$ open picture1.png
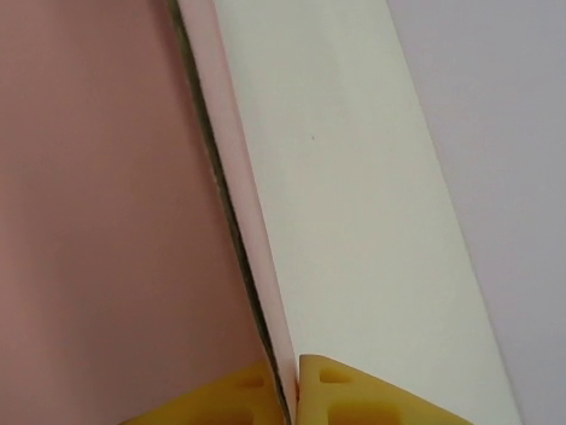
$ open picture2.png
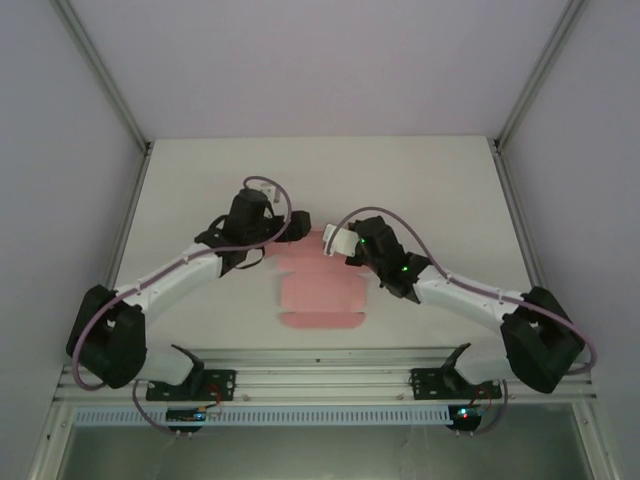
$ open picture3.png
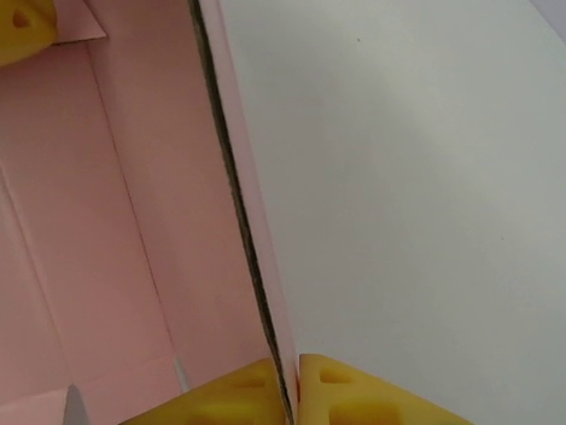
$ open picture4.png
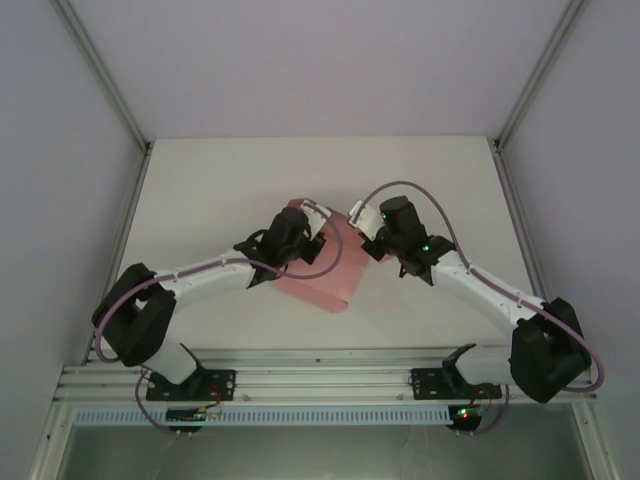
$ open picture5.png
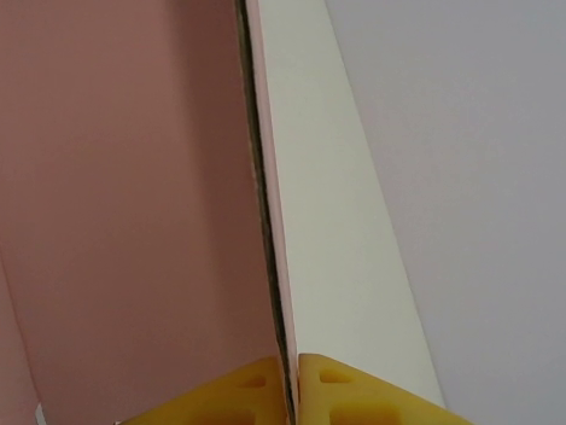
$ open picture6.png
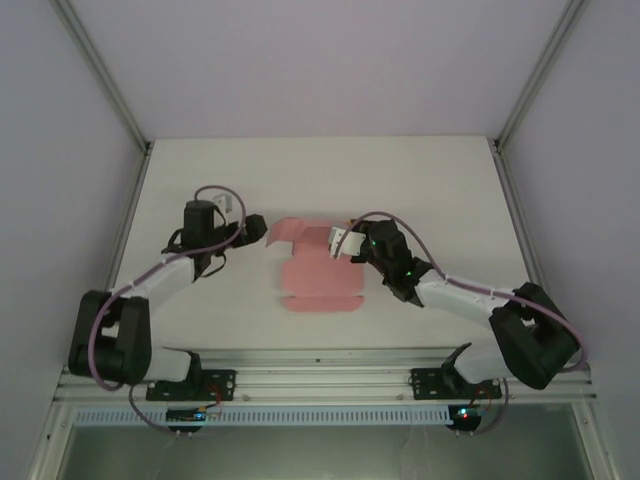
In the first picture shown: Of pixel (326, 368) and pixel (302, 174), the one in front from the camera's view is pixel (326, 368).
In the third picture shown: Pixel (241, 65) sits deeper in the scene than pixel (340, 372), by 21.9 centimetres.
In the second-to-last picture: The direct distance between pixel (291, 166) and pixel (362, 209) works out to 12.0 centimetres.
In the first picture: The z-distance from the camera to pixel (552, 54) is 42.8 centimetres.
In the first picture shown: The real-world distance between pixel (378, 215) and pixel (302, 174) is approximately 9.9 centimetres.
